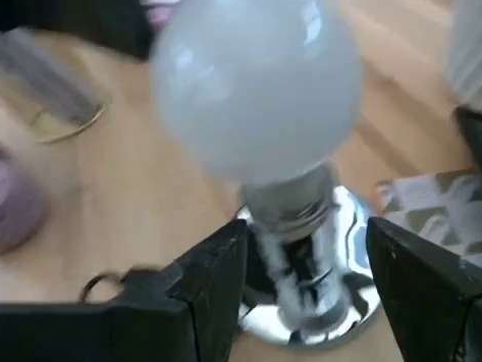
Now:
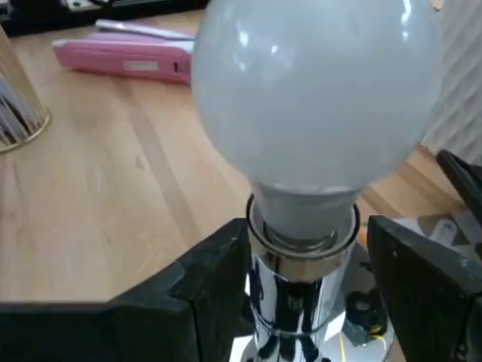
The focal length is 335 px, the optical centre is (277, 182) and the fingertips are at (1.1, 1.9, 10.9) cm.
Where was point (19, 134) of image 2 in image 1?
[86, 116]
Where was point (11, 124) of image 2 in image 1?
[78, 110]
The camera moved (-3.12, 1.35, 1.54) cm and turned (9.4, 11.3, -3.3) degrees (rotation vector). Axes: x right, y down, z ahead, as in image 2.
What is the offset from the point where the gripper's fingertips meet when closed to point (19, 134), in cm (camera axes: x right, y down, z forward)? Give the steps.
Match in image 1: (86, 116)
Lens distortion: small
Without the rotation = (86, 116) rotated by (-9.4, -11.3, 3.3) degrees = (-5, 152)
Disparity in x = -5 − 19 = -24 px
Pixels from centre = -5 − 277 = -282 px
Depth = (focal length × move right − pixels from centre × move ahead) ÷ disparity = (335 × (-3.12) − (-282) × 1.54) ÷ (-24) = (-1045.2 − (-434.28)) ÷ (-24) = -610.92 ÷ (-24) = 25.5 cm
Right of the camera ≈ -19.9 cm
Down from the camera ≈ -3.8 cm
Offset = (right, down, depth) − fingertips = (-19.9, -3.8, 25.5) − (1.1, 1.9, 10.9) = (-21.0, -5.7, 14.6) cm
Between the fingers? no
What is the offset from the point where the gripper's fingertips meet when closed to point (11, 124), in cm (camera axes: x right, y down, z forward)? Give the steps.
Match in image 1: (78, 110)
Lens distortion: small
Without the rotation = (78, 110) rotated by (-9.4, -11.3, 3.3) degrees = (-14, 145)
Disparity in x = -14 − 11 = -25 px
Pixels from centre = -14 − 277 = -291 px
Depth = (focal length × move right − pixels from centre × move ahead) ÷ disparity = (335 × (-3.12) − (-291) × 1.54) ÷ (-25) = (-1045.2 − (-448.14)) ÷ (-25) = -597.06 ÷ (-25) = 23.9 cm
Right of the camera ≈ -19.2 cm
Down from the camera ≈ -4.2 cm
Offset = (right, down, depth) − fingertips = (-19.2, -4.2, 23.9) − (1.1, 1.9, 10.9) = (-20.3, -6.1, 13.0) cm
Between the fingers? no
